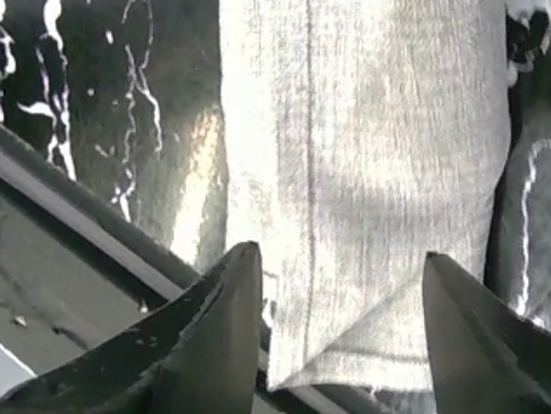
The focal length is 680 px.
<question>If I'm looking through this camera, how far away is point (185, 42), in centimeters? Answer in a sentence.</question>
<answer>In this image, the depth of point (185, 42) is roughly 23.8 cm.</answer>
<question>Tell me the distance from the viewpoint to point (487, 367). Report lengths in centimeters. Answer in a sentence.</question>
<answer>Point (487, 367) lies at roughly 8.2 cm from the camera.</answer>
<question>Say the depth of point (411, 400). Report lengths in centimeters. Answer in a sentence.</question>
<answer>The estimated depth of point (411, 400) from the camera is 25.4 cm.</answer>
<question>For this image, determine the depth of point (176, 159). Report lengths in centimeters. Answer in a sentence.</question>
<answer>Point (176, 159) lies at roughly 26.9 cm from the camera.</answer>
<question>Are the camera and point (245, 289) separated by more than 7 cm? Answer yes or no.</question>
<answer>yes</answer>
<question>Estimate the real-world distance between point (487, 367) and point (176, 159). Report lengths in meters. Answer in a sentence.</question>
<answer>The estimated distance from point (176, 159) to point (487, 367) is 0.201 m.</answer>
